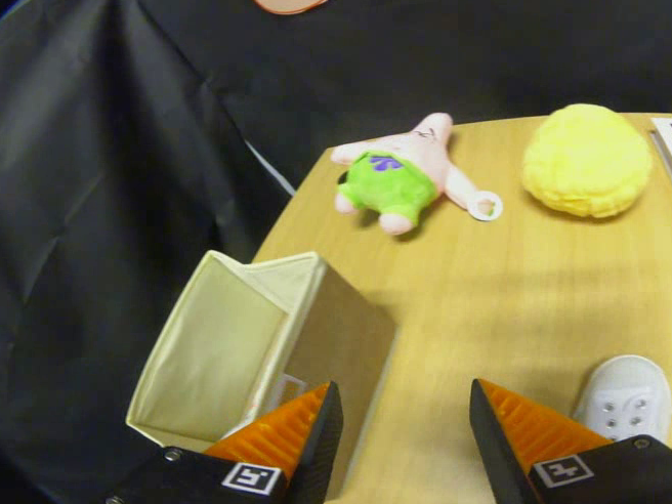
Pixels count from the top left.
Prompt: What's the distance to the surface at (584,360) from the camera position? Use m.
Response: about 0.235 metres

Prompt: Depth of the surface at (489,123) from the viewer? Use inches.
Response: about 22.3 inches

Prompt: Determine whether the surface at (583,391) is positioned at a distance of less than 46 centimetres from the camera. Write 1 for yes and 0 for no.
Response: 1

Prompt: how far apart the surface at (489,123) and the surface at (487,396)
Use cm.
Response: about 62.5 centimetres

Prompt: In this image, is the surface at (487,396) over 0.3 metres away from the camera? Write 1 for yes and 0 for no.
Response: 0

